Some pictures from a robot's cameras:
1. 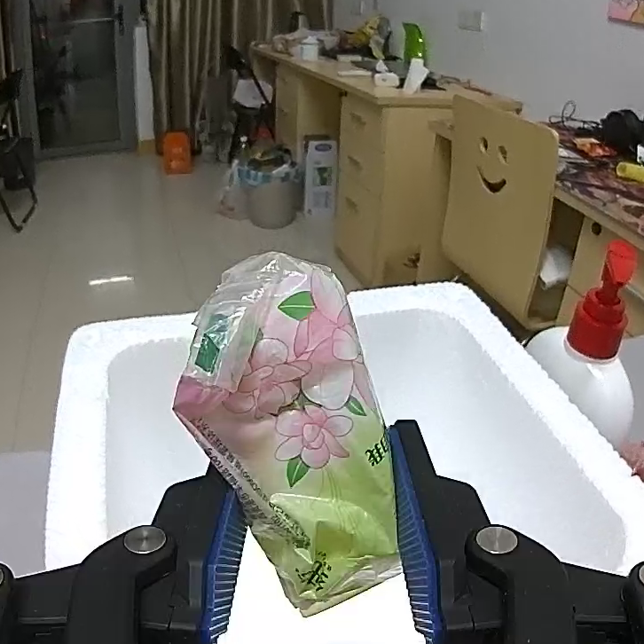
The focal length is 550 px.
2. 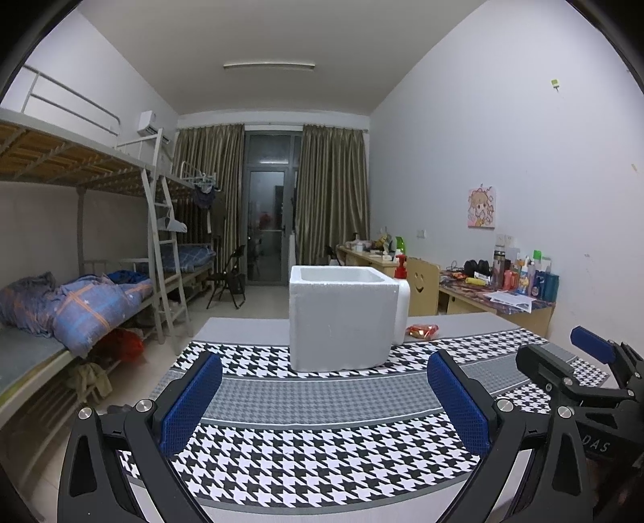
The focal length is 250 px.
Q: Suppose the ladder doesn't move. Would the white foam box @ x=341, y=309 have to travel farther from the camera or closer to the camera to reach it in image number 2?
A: farther
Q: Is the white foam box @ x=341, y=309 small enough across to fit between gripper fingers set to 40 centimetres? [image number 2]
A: yes
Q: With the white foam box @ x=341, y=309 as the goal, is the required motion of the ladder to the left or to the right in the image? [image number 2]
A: right
